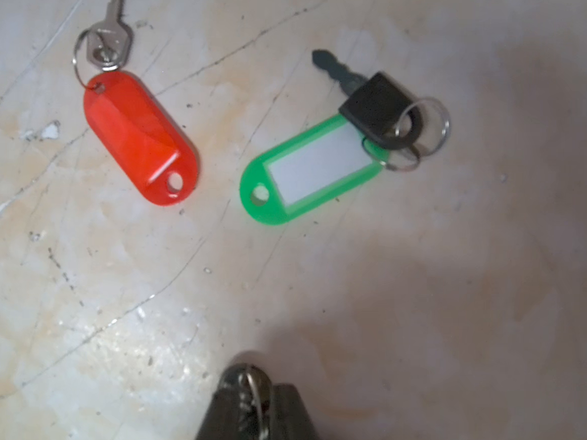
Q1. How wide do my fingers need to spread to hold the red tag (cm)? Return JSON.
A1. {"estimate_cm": 2.2}

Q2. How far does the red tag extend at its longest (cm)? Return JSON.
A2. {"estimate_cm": 5.0}

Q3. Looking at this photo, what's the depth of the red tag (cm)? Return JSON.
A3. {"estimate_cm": 11.3}

